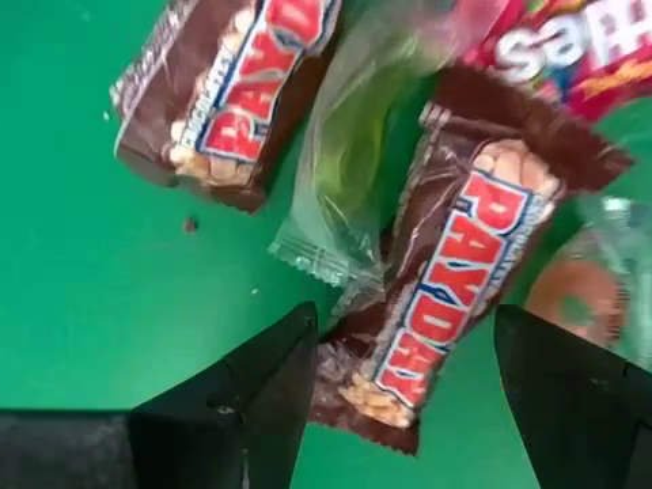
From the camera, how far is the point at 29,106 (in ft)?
0.374

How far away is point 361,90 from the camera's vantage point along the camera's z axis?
0.090m

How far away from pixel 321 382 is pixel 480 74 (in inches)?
3.23

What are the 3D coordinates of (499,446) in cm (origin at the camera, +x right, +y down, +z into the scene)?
(5.7, 6.7, 14.1)

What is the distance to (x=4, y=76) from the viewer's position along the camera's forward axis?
0.112m

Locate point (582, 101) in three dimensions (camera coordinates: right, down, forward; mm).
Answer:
(56, -31, 93)

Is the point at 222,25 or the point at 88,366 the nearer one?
the point at 222,25

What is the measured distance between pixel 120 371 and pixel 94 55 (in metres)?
0.090

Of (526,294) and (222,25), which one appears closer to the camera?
(222,25)

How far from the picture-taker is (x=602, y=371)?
0.211ft

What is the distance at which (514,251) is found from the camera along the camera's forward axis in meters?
0.096

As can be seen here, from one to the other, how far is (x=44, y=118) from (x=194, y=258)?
51 millimetres

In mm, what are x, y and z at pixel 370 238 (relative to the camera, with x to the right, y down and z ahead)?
(11, -1, 104)

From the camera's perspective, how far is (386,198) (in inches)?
4.38

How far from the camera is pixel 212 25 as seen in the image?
0.086 meters

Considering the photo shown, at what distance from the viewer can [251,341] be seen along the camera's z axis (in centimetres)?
8.3

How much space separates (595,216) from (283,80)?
0.083 meters

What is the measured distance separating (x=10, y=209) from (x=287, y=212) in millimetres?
75

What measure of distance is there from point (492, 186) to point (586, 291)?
0.123 feet

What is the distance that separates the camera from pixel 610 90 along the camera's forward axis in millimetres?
93

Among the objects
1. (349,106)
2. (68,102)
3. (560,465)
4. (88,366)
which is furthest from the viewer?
(88,366)

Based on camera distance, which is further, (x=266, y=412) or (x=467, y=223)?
(x=467, y=223)

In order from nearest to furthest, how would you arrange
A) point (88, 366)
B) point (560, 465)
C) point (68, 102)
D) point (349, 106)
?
point (560, 465) → point (349, 106) → point (68, 102) → point (88, 366)
